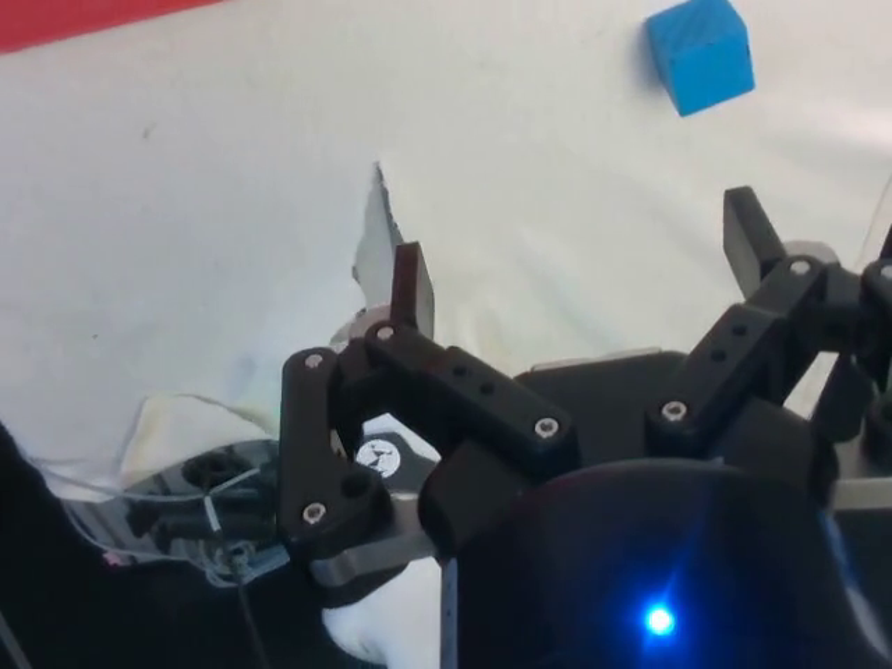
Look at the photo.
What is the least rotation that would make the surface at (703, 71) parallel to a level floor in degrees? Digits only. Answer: 4
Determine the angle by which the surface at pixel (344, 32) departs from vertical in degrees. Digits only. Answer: 90
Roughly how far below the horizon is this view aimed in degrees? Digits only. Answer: 43
